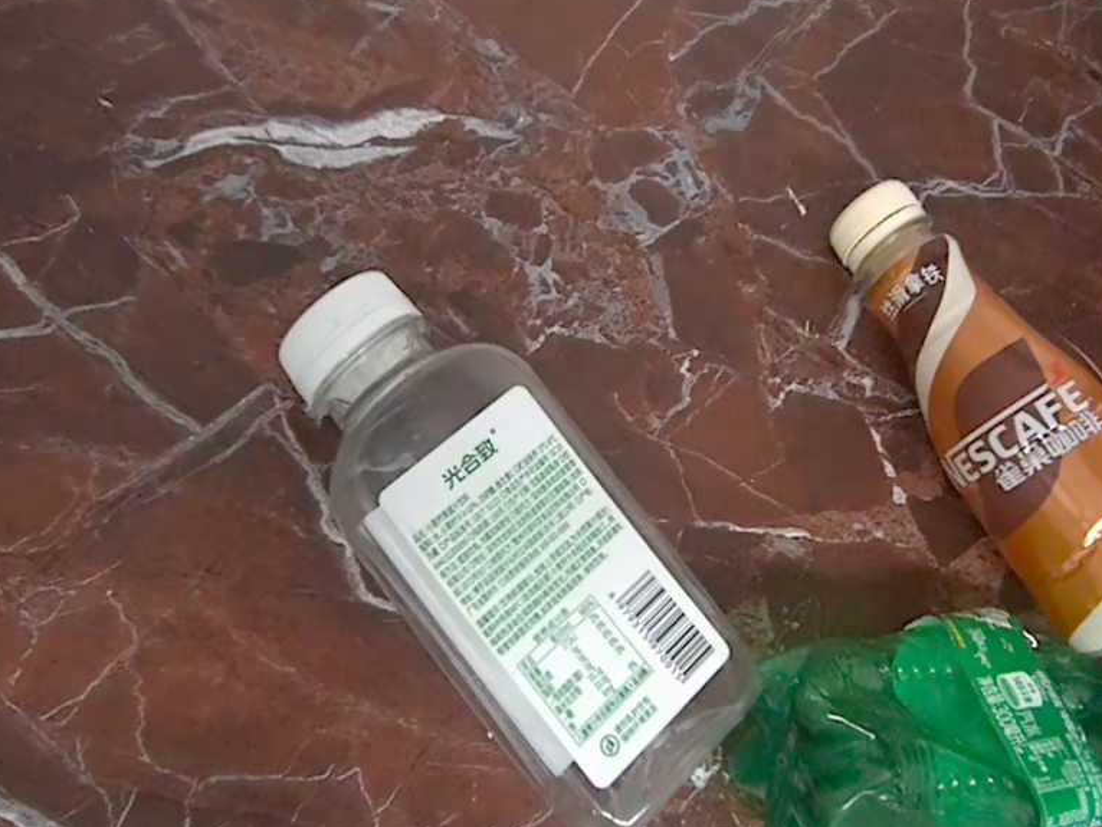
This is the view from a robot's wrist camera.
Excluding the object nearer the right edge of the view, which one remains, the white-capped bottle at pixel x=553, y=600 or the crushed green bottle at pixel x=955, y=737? the white-capped bottle
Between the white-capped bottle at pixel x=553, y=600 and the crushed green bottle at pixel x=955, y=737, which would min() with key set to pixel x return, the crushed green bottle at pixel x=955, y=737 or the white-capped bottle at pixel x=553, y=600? the white-capped bottle
